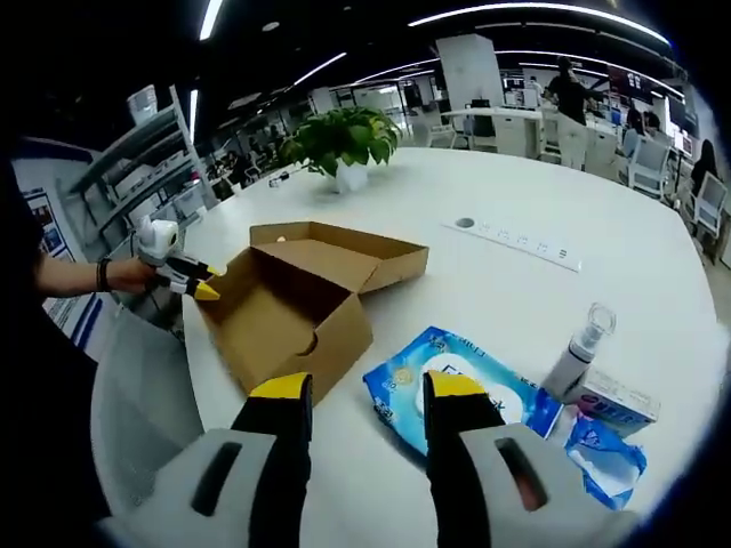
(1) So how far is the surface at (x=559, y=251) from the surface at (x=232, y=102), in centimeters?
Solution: 645.7 cm.
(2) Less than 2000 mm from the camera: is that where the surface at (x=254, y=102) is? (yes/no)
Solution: No.
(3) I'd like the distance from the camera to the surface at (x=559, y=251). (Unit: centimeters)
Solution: 32.3 cm.
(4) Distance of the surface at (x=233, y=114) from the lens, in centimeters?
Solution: 425.0 cm.
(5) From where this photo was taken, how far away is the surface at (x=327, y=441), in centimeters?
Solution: 21.1 cm.
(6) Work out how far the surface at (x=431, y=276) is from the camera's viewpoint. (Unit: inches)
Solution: 14.6 in.
